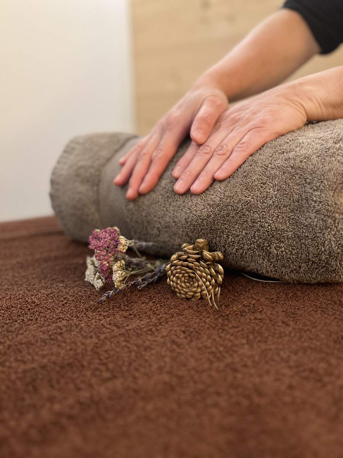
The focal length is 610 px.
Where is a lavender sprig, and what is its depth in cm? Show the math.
Position in the image: (137, 282)
Opposite edges: (98, 300), (166, 265)
Size in pixels = sqrt((166 - 98)^2 + (300 - 265)^2) = 76 px
Actual size: about 6.7 cm
Distance from the camera = focal length * actual size / size in pixels = 610 * 6.7 / 76 = 53.8 cm
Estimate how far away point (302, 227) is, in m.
0.490
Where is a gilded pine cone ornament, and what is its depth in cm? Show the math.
Position in the image: (196, 272)
Opposite edges: (186, 243), (217, 307)
Size in pixels = sqrt((217 - 186)^2 + (307 - 243)^2) = 71 px
Actual size: about 5.8 cm
Distance from the camera = focal length * actual size / size in pixels = 610 * 5.8 / 71 = 49.8 cm
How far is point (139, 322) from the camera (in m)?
0.466
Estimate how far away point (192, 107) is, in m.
0.620
